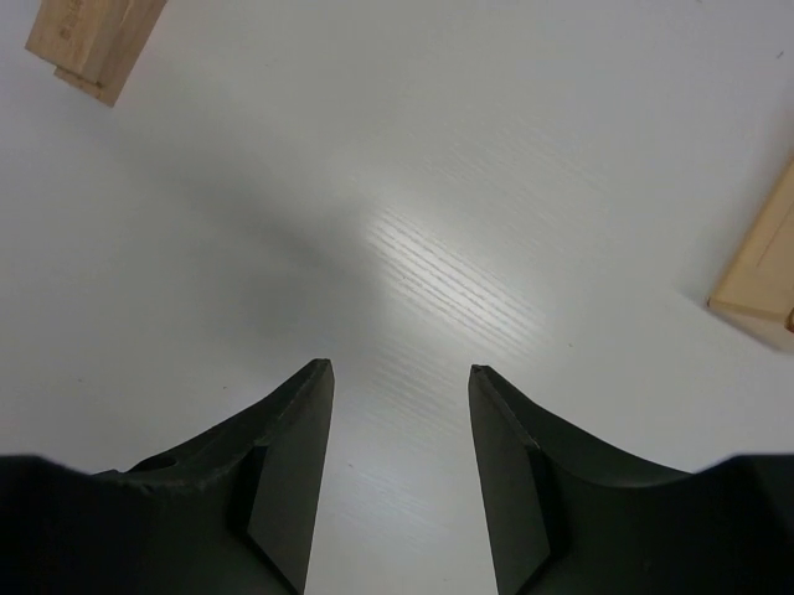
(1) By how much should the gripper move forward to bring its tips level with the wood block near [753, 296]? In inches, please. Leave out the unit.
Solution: 4.6
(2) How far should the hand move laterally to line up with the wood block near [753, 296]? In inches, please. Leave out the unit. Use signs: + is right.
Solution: 8.7
